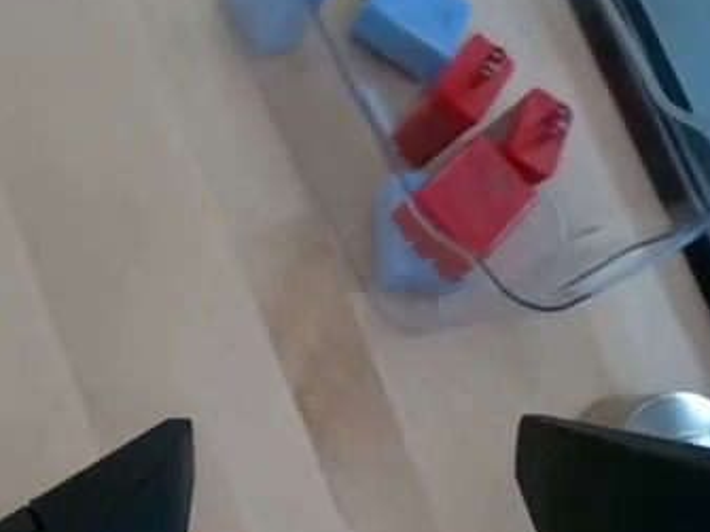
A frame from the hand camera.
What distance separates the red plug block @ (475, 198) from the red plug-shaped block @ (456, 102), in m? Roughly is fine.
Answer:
They're about 0.05 m apart.
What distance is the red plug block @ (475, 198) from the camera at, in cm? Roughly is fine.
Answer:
The depth is 33 cm.
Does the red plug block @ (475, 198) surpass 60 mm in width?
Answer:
no
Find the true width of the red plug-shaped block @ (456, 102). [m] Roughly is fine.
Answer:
0.03 m or so.
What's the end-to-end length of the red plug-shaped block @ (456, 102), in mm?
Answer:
Looks like 75 mm.
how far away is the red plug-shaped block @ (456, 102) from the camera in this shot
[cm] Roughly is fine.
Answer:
It's about 34 cm away.
